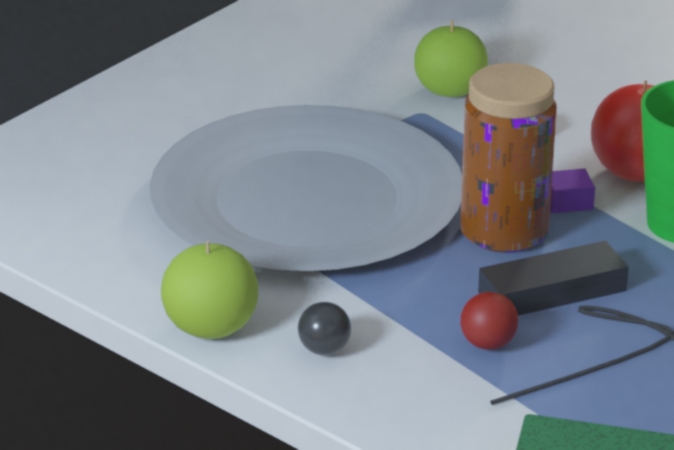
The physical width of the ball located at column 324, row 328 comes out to four centimetres.
